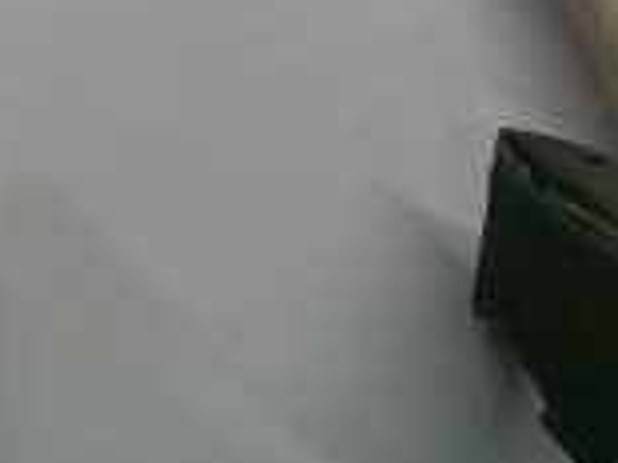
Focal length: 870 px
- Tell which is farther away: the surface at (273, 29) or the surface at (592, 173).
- The surface at (273, 29)
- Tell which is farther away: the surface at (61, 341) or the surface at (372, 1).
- The surface at (372, 1)
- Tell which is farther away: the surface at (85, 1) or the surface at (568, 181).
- The surface at (85, 1)
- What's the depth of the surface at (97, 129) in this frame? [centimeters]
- 11.6 cm
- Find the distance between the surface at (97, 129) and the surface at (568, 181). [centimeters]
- 6.1 cm
